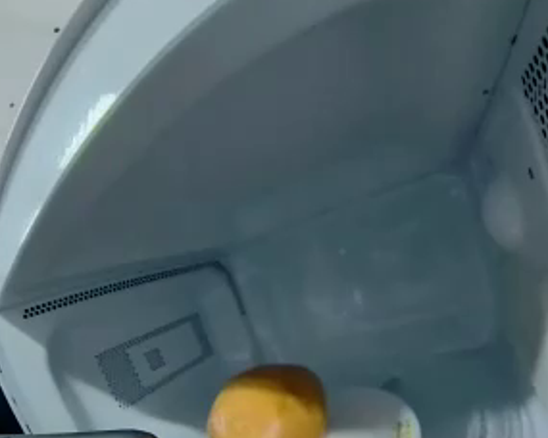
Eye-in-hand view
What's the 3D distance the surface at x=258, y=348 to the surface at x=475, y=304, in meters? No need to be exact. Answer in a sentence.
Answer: The actual distance between the surface at x=258, y=348 and the surface at x=475, y=304 is close to 0.26 m.
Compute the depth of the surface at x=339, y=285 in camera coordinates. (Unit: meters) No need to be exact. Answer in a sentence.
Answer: From where the picture was taken, the surface at x=339, y=285 is about 0.31 m away.
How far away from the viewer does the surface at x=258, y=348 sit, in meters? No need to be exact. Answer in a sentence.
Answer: Looking through the camera, the surface at x=258, y=348 is about 0.35 m away.
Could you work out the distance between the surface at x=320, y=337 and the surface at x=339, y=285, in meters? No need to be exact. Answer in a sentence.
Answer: The estimated distance from the surface at x=339, y=285 to the surface at x=320, y=337 is 0.07 m.
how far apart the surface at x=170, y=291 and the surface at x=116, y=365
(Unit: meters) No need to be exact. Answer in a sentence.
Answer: A straight line from the surface at x=170, y=291 to the surface at x=116, y=365 would be 0.10 m long.
